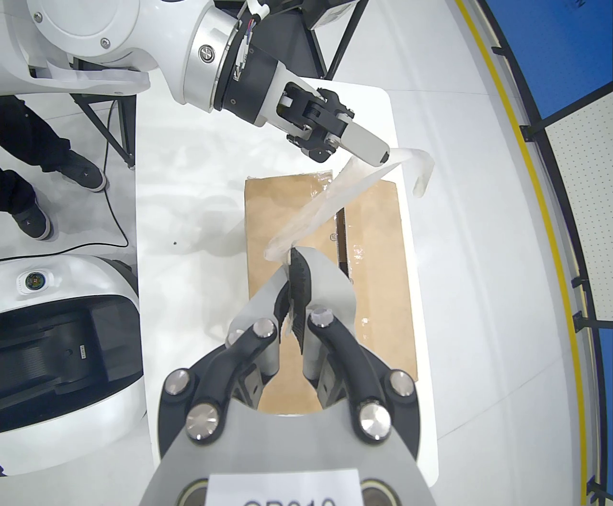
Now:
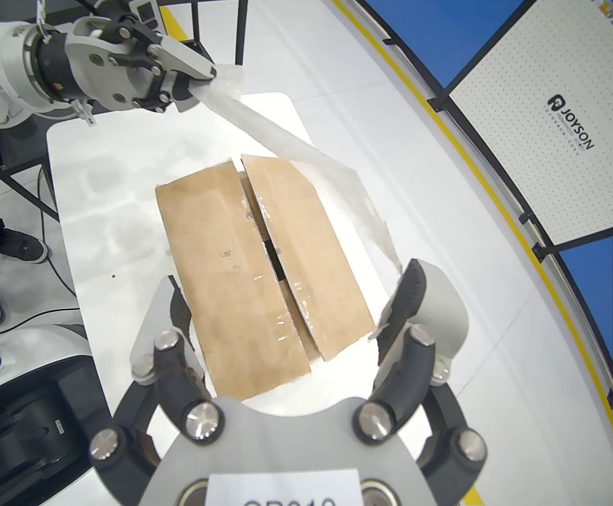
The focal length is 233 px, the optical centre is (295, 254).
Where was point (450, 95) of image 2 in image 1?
[546, 128]
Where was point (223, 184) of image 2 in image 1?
[315, 195]
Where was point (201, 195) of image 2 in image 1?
[289, 198]
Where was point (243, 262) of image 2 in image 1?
hidden
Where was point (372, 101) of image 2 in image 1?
[459, 110]
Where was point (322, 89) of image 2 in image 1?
[410, 83]
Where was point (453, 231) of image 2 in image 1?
[499, 274]
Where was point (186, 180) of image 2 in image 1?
[280, 180]
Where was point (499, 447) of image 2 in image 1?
[467, 494]
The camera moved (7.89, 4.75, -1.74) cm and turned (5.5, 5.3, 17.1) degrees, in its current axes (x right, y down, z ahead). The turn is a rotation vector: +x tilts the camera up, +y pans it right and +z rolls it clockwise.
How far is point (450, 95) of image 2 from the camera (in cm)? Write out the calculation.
Match in image 1: (546, 128)
Lens distortion: too large to triangulate
Depth by eye: about 175.4 cm
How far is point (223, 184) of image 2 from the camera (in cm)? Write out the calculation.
Match in image 1: (315, 195)
Lens distortion: small
Without the rotation = (315, 195) rotated by (-5.5, -5.3, -17.1) degrees = (279, 218)
Parallax in x = 279 - 223 = 56 px
Pixels from centre = 279 - 295 = -16 px
Depth = (focal length * move right - pixels from centre * move ahead) / parallax = (233 * 7.89 - (-16) * (-1.74)) / 56 = (1838.37 - 27.84) / 56 = 1810.53 / 56 = 32.3 cm
